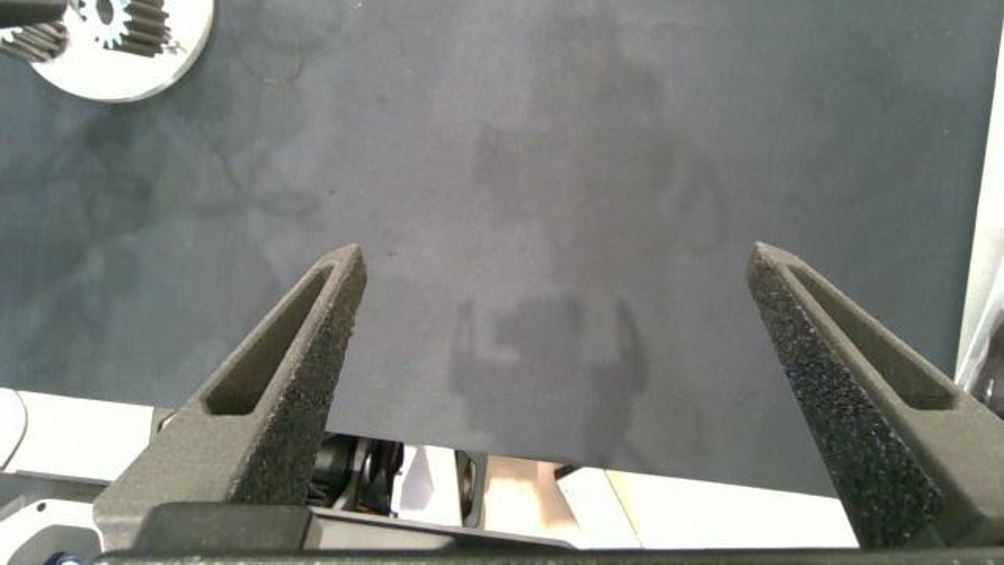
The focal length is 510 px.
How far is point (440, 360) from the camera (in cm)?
34.1
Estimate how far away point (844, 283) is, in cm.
32.8
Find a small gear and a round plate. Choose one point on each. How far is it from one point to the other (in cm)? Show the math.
Small gear: at (134, 25), depth ≈ 32.4 cm
Round plate: at (102, 76), depth ≈ 34.3 cm
Difference across the image ≈ 4.3 cm
Depth difference = 34.3 - 32.4 = 1.9 cm
Straight-line distance = √(difference across the image² + depth difference²) = √(4.3² + 1.9²) = 4.7 cm
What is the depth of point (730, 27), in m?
0.33
